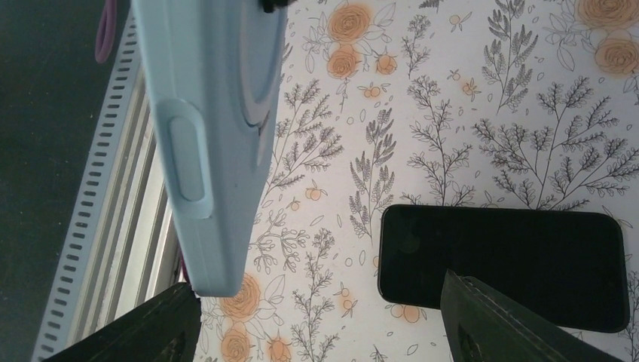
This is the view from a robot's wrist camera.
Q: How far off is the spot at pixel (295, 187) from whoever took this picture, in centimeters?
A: 27.7 centimeters.
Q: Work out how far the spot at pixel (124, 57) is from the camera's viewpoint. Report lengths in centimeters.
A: 36.7 centimeters.
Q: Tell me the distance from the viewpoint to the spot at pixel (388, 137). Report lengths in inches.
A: 10.3 inches.
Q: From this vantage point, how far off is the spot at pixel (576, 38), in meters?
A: 0.236 meters.
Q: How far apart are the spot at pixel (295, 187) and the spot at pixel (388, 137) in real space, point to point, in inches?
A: 3.4 inches.
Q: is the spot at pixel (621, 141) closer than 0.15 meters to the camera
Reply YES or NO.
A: NO.
